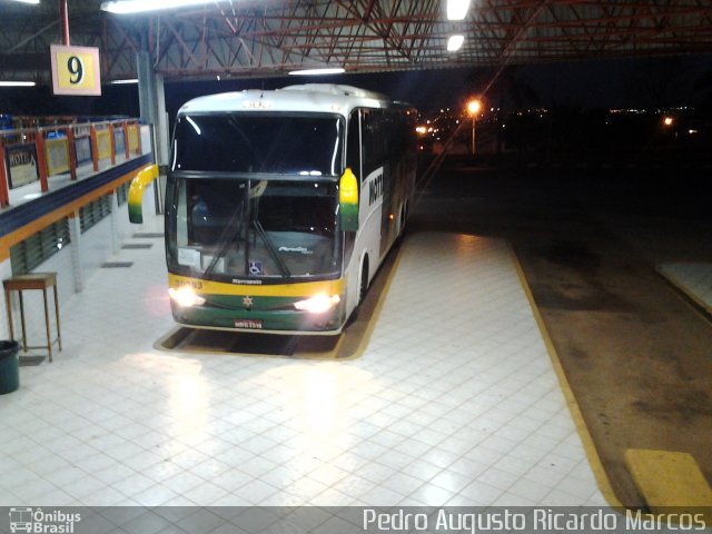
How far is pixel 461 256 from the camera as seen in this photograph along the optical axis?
15625 millimetres

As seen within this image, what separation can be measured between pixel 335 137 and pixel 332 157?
0.96 ft

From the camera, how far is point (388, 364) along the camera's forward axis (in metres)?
8.88

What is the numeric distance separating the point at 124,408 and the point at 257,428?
5.42 feet

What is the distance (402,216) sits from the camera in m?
16.7

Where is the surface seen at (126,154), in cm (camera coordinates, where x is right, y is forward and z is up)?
(-576, 1634, 283)

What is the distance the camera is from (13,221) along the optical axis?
860 cm

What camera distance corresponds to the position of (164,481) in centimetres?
596

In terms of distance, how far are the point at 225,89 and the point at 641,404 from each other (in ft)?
105

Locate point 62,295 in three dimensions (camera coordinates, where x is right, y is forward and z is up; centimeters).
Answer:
(-514, 1141, -50)

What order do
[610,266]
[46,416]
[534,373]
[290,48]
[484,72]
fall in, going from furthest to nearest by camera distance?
[484,72] > [290,48] > [610,266] > [534,373] > [46,416]

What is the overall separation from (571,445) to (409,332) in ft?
12.6

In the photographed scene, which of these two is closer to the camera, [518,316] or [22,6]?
[518,316]

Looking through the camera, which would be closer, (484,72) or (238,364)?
(238,364)

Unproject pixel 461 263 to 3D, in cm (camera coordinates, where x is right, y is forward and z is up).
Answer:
(241, 1495, 9)

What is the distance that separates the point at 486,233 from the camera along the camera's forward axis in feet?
61.2

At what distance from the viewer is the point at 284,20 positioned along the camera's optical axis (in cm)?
1967

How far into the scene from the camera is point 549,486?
19.6 ft

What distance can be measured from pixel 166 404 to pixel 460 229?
42.6ft

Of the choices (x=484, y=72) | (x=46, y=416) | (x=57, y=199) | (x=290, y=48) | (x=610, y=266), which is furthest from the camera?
(x=484, y=72)

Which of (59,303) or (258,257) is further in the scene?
(59,303)

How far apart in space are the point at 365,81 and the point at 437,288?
29322mm

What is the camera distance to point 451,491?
5.85m
